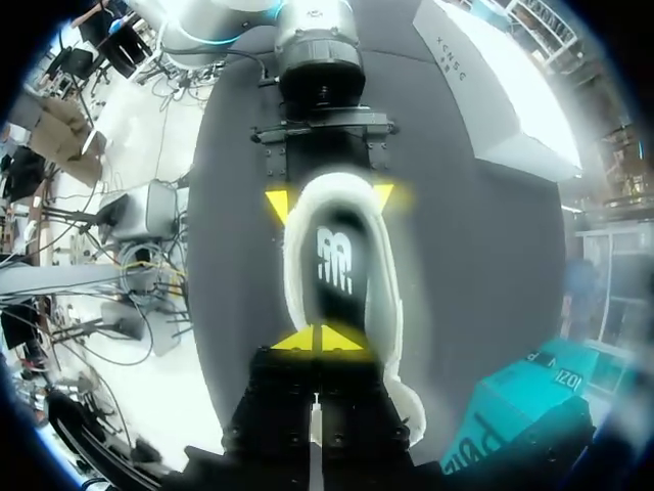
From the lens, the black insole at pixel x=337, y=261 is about 18.6 cm away.
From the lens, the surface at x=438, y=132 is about 23.4 cm away.
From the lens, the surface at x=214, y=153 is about 23.2 cm away.
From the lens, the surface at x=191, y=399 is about 96.6 cm away.
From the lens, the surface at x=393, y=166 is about 23.2 cm away.
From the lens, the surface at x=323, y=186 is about 11.7 cm away.
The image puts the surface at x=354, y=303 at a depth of 18.8 cm.
